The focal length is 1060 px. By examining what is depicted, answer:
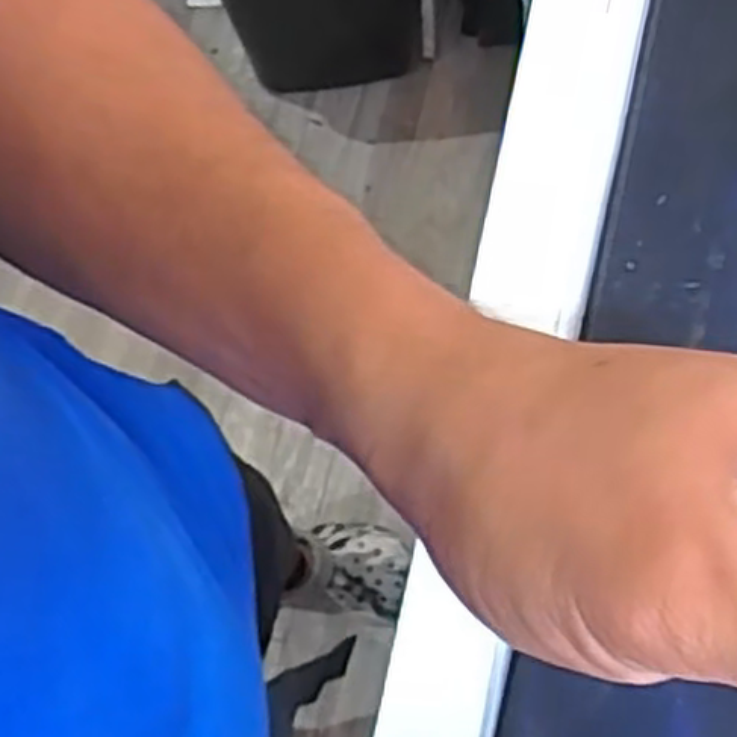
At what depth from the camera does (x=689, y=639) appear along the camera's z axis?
0.521 feet

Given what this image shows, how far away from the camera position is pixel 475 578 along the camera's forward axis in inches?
7.10

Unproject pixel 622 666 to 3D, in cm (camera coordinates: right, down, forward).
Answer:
(4.2, 4.9, 17.0)

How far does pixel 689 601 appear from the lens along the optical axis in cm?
15.8

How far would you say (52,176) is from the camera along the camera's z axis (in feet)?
0.921

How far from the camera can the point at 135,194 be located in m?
0.267

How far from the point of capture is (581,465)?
173 millimetres

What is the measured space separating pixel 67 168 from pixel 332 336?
97mm

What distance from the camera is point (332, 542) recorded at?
131.1 cm

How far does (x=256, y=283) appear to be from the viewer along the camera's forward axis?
24.2cm

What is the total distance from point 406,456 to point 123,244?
11.2cm

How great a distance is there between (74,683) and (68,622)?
0.015 meters

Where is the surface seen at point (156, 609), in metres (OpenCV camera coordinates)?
(-0.058, 0.067, 0.305)

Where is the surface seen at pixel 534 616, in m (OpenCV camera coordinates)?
(0.028, 0.041, 0.173)

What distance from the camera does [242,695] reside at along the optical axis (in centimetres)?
37.6

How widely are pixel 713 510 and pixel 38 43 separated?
0.221m
